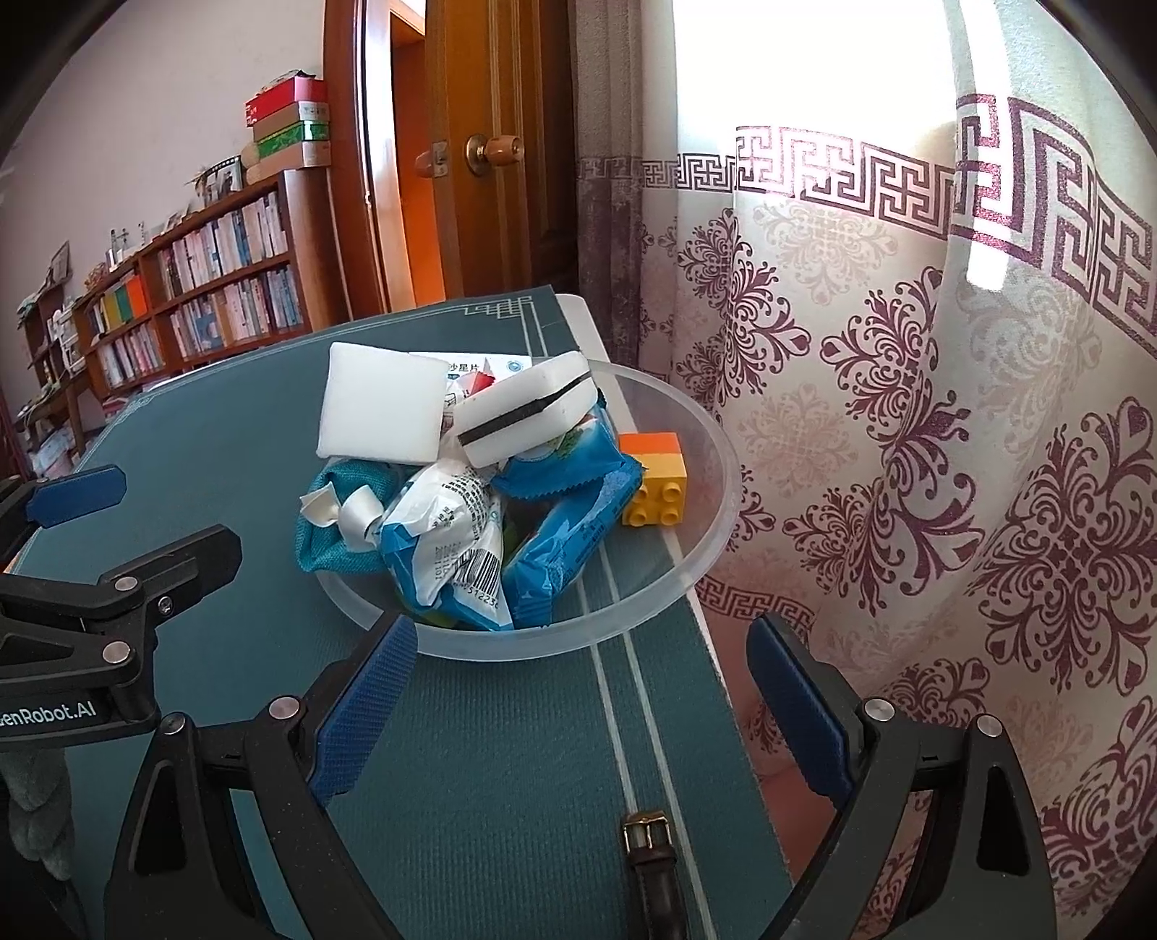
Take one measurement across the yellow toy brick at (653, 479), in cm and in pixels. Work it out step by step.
Real size ≈ 4.8 cm
Endpoints: (652, 432), (655, 525)
Size in pixels = sqrt((655 - 652)^2 + (525 - 432)^2) = 93 px
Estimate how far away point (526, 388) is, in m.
0.157
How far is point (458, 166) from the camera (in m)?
0.503
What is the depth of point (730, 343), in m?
0.304
